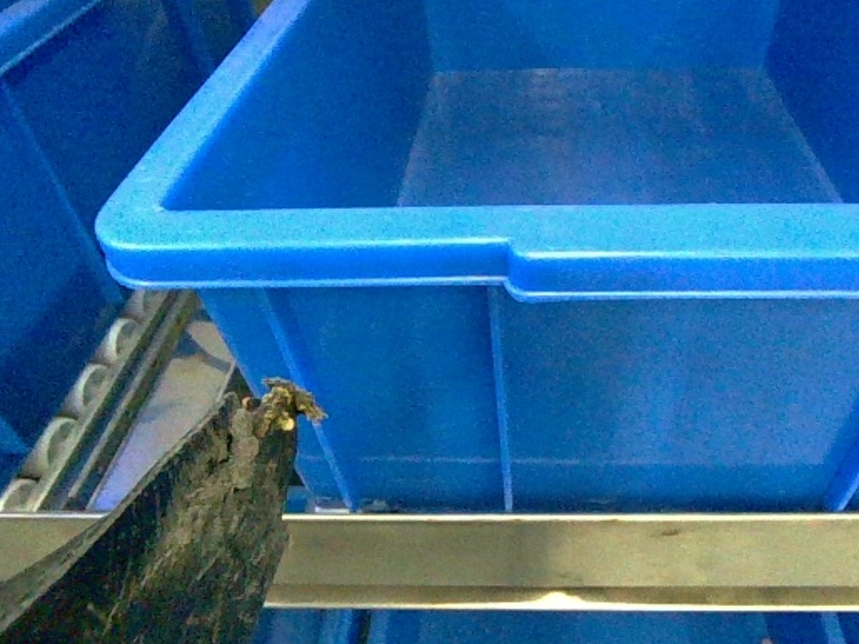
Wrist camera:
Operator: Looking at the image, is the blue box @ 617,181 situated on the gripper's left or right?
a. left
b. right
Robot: b
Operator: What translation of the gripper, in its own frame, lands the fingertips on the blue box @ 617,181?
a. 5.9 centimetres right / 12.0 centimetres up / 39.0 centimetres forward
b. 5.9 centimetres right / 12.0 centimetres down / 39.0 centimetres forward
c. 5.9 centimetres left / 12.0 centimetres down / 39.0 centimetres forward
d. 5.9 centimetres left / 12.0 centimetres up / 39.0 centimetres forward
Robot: b
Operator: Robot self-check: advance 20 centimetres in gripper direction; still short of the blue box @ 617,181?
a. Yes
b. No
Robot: a
